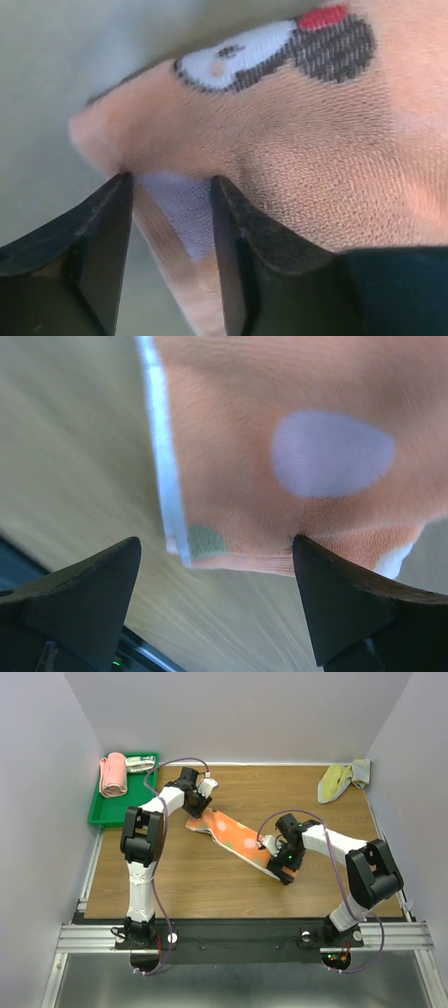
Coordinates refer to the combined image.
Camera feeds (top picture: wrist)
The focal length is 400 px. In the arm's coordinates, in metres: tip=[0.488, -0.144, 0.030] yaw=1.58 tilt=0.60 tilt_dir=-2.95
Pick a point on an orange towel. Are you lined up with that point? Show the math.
Orange towel: pixel (365, 144)
Going straight down, the gripper lands at: (172, 178)
Offset right in the picture ≈ 0.069 m
Offset up in the picture ≈ 0.016 m
Picture right, in the arm's axes = (cos(yaw), sin(yaw)) = (cos(1.58), sin(1.58)) = (-0.009, 1.000)
Picture up, in the arm's axes = (-sin(yaw), cos(yaw)) = (-1.000, -0.009)
Move = offset right × picture right + offset up × picture up = 0.069 × (-0.009, 1.000) + 0.016 × (-1.000, -0.009) = (-0.017, 0.069) m
New position = tip + move = (0.488, -0.144) + (-0.017, 0.069) = (0.471, -0.075) m
Distance to move = √((-0.017)² + 0.069²) = 0.071 m
Lined up (within 0.02 m)? 0.071 ≥ 0.02, so no
